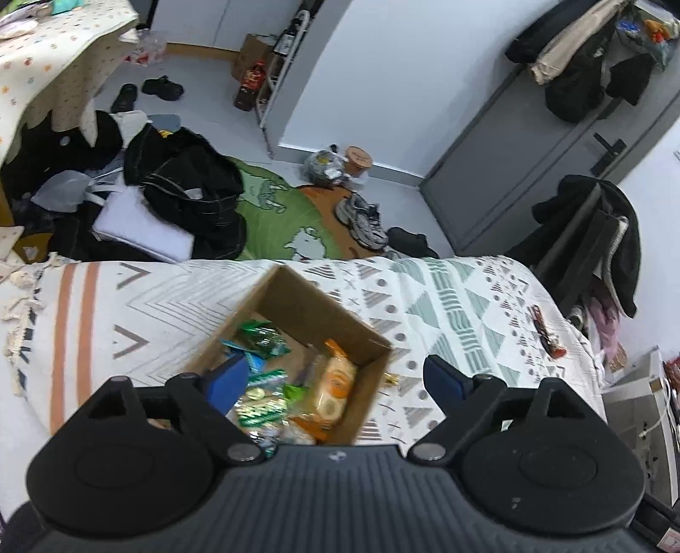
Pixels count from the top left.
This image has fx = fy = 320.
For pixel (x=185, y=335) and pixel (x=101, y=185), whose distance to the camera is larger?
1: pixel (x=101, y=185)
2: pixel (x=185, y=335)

1

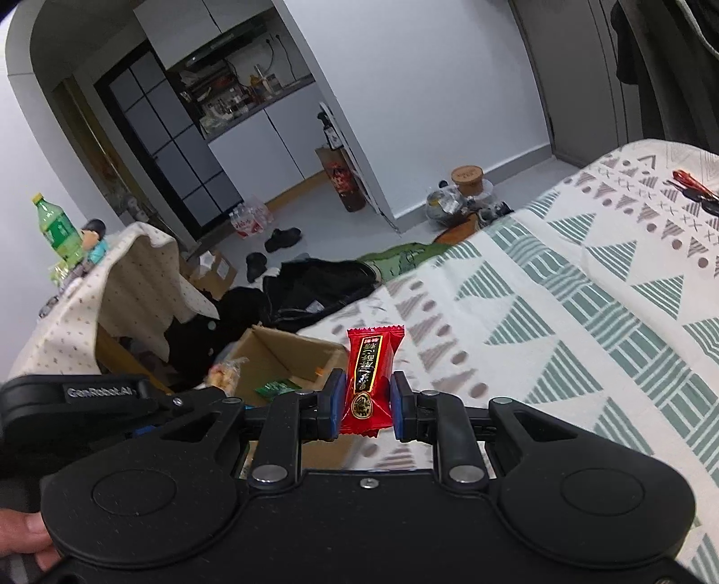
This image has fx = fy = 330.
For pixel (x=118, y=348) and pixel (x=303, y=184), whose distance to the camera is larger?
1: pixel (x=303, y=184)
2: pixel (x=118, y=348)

1

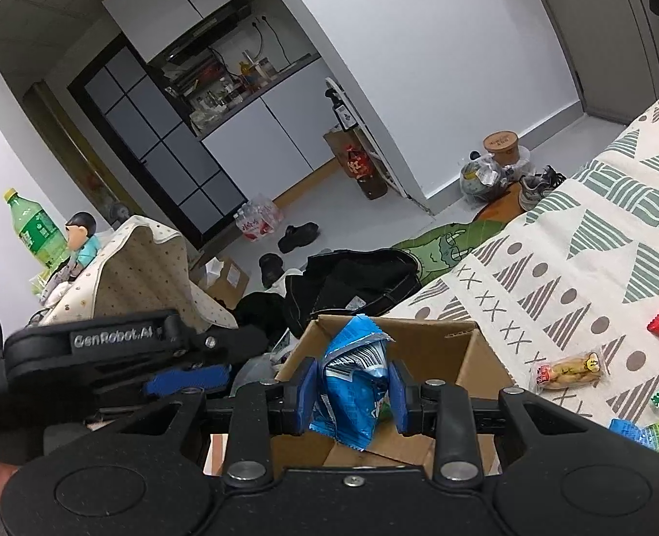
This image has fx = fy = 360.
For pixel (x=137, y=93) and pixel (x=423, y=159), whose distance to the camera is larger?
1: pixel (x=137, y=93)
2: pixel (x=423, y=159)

1

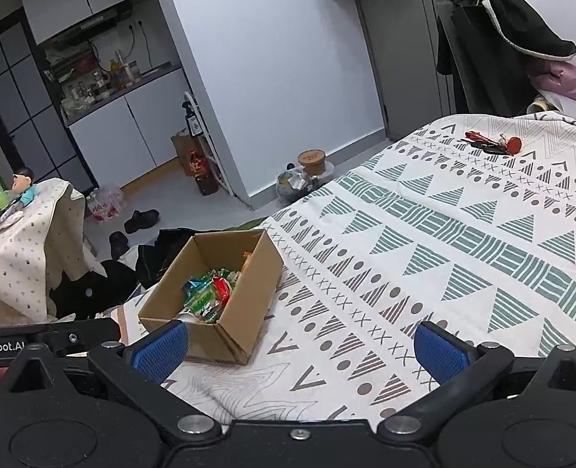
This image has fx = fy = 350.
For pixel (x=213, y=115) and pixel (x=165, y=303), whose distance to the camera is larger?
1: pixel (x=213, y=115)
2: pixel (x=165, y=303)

1

